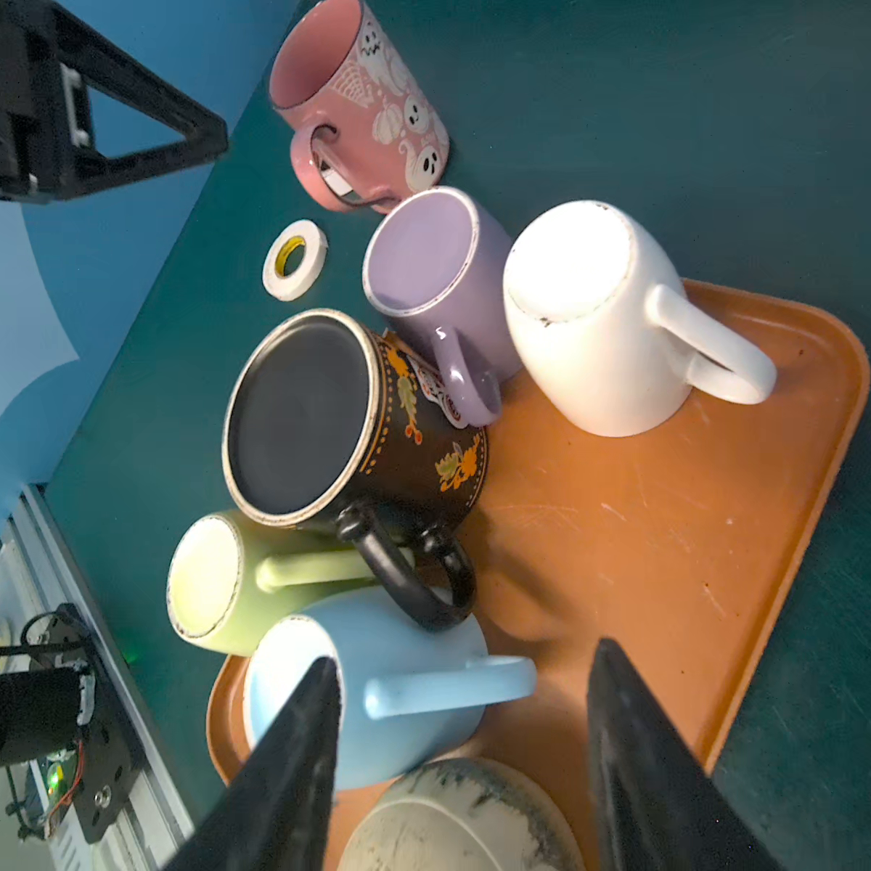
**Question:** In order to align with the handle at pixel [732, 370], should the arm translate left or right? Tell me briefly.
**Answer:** Right, judging by the image.

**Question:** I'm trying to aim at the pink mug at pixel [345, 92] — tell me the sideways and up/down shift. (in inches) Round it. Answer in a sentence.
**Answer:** Move the gripper 2 inches to the left and 5 inches up.

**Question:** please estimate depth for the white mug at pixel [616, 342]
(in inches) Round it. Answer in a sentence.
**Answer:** It's roughly 8 inches from the lens.

